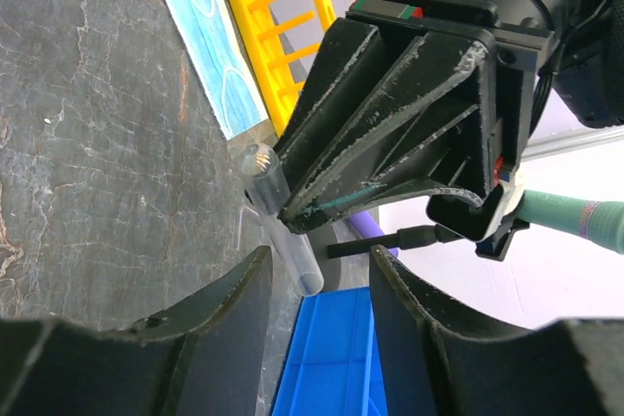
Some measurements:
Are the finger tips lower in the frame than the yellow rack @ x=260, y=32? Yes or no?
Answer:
yes
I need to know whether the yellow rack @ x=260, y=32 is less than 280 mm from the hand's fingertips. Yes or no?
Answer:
no
